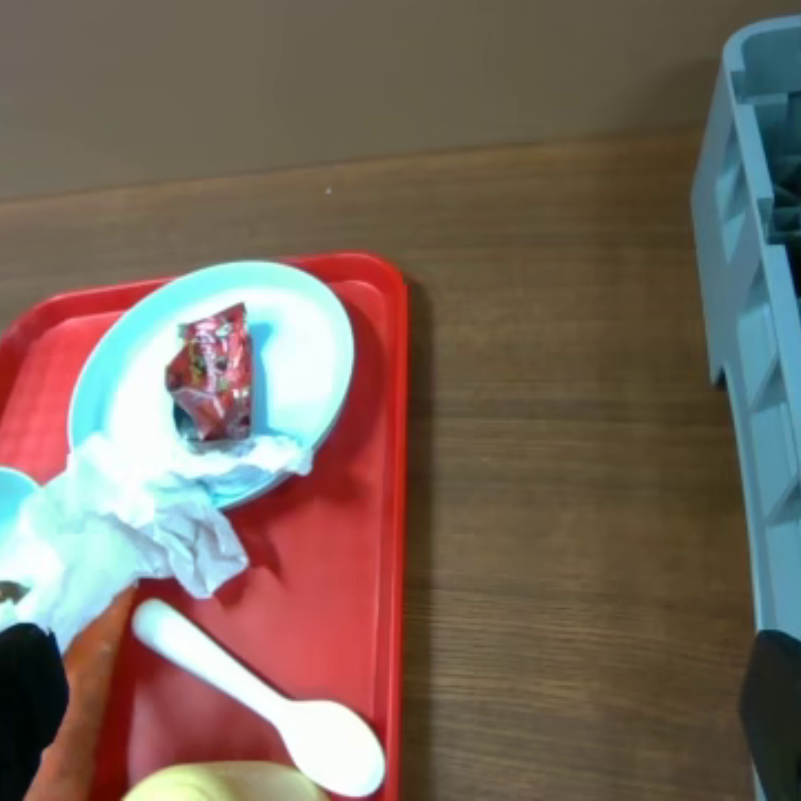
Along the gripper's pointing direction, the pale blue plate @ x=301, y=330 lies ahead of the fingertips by 360 millimeters.
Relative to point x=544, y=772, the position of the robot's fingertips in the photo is higher.
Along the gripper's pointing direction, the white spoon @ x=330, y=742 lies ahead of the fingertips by 154 millimeters.
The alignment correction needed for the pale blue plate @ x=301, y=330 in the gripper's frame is 62 millimeters to the left and 79 millimeters down.
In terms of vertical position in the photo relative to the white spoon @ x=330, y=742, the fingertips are further up.
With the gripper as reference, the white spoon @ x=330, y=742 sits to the left.
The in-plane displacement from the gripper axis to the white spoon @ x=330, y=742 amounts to 30 millimeters to the left and 199 millimeters down.
